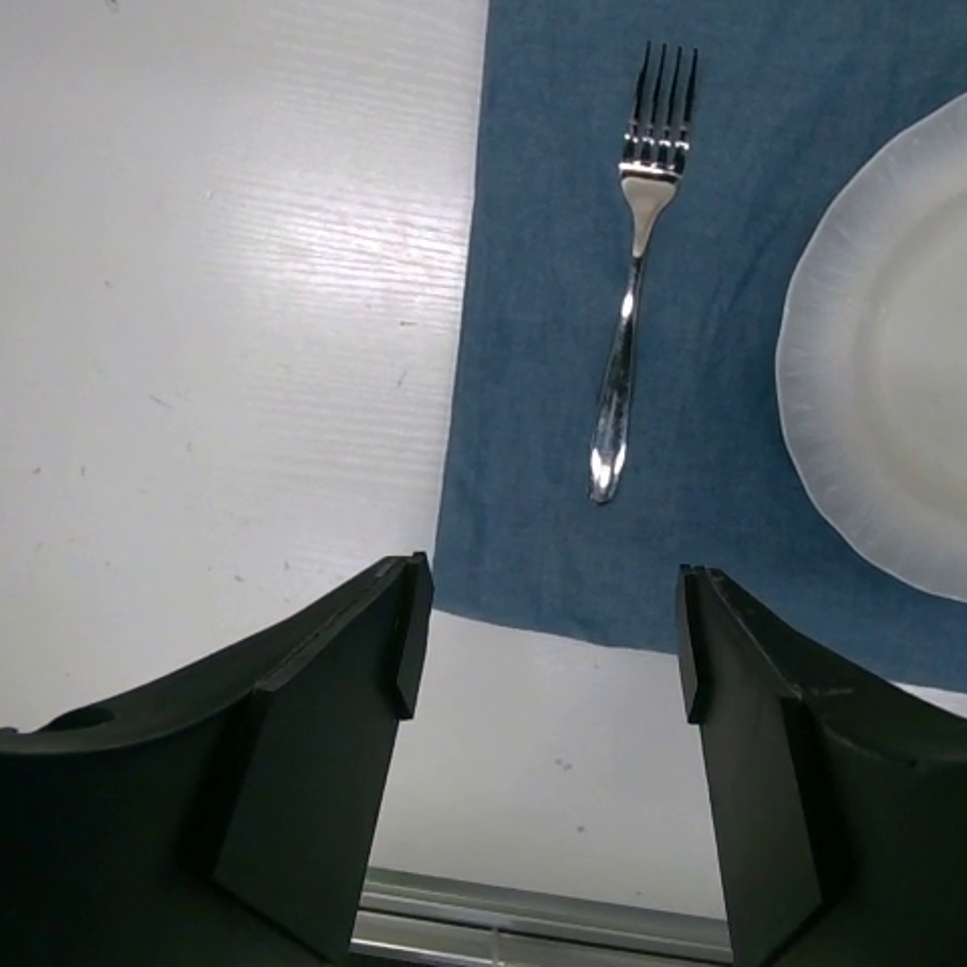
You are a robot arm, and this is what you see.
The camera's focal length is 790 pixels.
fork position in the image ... [631, 303]
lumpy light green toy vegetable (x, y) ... no lumpy light green toy vegetable in view
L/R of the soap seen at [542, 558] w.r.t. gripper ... soap not found
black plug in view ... false
